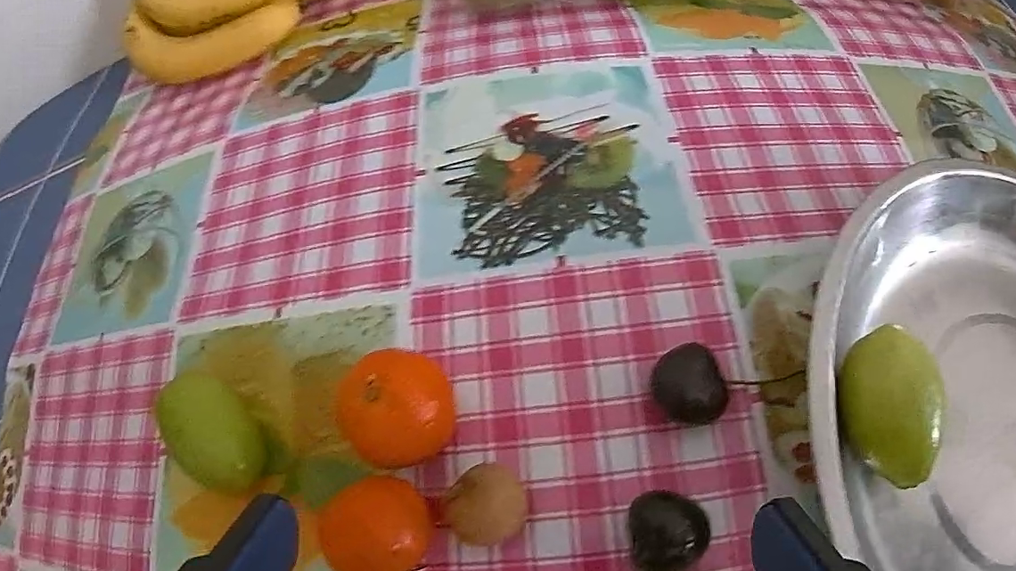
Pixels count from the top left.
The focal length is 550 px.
Select the object that is smaller in real life: the large orange at (394, 400) or the small brown round fruit at (483, 509).
Answer:
the small brown round fruit
Which way, left or right, should the large orange at (394, 400) be dragged across the image to reach the green fruit at (889, 379)?
Answer:
right
Toward the small brown round fruit at (483, 509): must the green fruit at (889, 379) shift left or right in the frame?
Answer:
left
Does the small brown round fruit at (483, 509) need to move down or up in the image so that it reaches the large orange at (394, 400)?
Answer:
up
If the robot picked up the green fruit at (889, 379) and carried it over to the small brown round fruit at (483, 509), would it move up or down in the image?
Answer:
down
